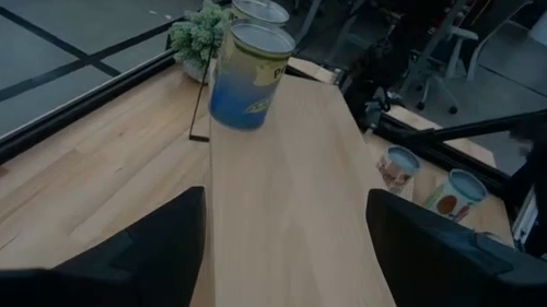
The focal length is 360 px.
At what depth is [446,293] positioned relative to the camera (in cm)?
7.2

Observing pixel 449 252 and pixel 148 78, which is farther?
pixel 148 78

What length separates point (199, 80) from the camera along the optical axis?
0.689m

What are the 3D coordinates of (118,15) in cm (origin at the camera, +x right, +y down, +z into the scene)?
(-121.2, -107.9, 269.5)

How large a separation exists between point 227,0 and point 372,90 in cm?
338.3

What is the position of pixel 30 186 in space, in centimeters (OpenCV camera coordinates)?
(-29.7, 4.0, 41.9)

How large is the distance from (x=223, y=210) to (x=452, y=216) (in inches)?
17.63

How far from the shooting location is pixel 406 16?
2.003 feet

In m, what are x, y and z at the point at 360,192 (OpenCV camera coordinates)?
(0.091, 0.041, 0.378)

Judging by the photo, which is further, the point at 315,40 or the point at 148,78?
the point at 315,40

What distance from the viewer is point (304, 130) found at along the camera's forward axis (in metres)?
0.428

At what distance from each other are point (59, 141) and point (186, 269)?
0.487 m

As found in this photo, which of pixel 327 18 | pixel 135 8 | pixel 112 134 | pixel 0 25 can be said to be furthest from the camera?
pixel 327 18

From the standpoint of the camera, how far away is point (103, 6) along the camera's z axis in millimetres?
2735

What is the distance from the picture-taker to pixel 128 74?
622 mm

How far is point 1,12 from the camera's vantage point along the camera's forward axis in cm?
222.8

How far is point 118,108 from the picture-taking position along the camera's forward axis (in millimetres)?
573

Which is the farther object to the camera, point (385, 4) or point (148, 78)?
point (385, 4)

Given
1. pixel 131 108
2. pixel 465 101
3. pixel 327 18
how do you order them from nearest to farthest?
pixel 131 108
pixel 465 101
pixel 327 18

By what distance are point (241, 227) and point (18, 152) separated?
344mm

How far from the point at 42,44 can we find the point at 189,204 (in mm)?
2568

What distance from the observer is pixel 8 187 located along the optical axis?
408mm

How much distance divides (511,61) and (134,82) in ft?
16.423
